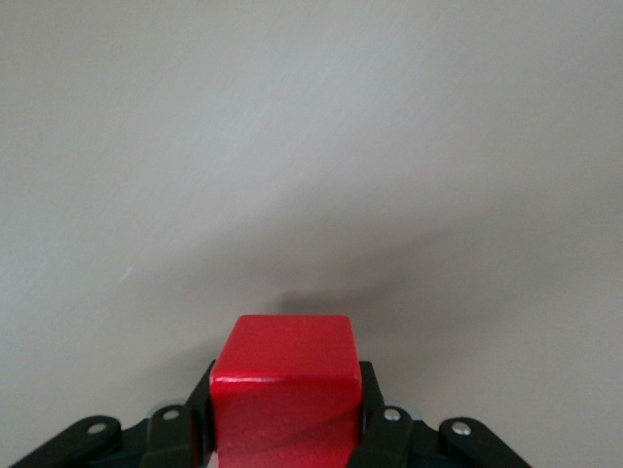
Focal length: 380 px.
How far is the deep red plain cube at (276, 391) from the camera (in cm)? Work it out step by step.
Real size ≈ 4.9 cm
Endpoints: (210, 391), (361, 391)
Apparent size = 361 − 210 = 151 px
Depth = focal length × real size / apparent size = 380 × 4.9 / 151 = 12.3 cm
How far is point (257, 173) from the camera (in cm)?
19.7
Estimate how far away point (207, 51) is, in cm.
18.7
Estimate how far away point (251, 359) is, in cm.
13.0
